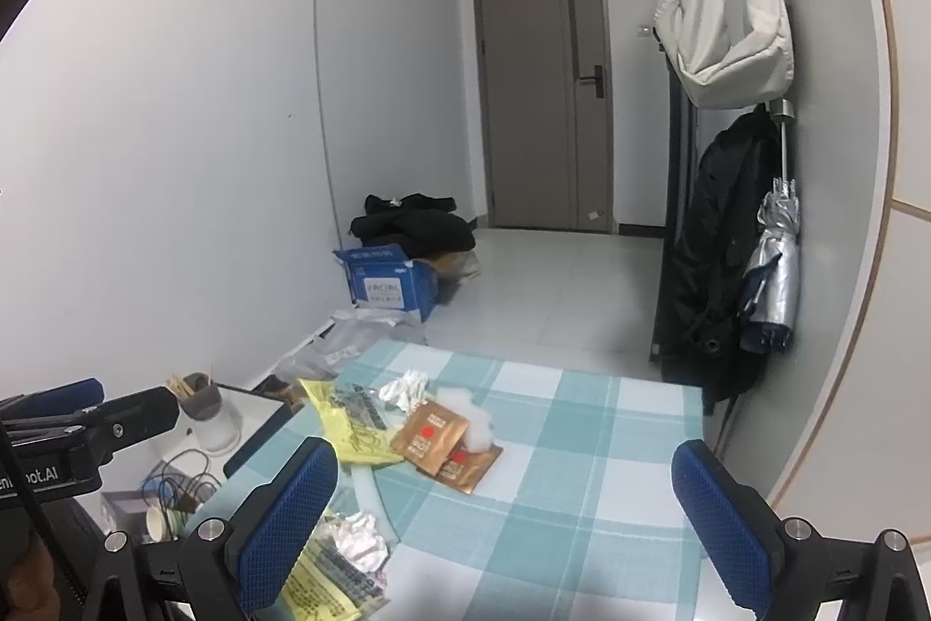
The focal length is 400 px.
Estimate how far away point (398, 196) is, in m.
1.792
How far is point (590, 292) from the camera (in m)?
1.718
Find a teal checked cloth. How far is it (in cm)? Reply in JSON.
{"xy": [541, 595], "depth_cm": 24.2}
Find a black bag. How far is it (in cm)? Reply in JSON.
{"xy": [700, 350], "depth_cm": 51.9}
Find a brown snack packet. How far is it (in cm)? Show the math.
Pixel: (432, 430)
Edges: (410, 462), (448, 409)
Size in the image = sqrt((448 - 410)**2 + (462 - 409)**2) = 65 px
Actual size ~ 6.3 cm
Distance = focal length * actual size / size in the image = 400 * 6.3 / 65 = 38.8 cm
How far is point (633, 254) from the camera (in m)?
2.142
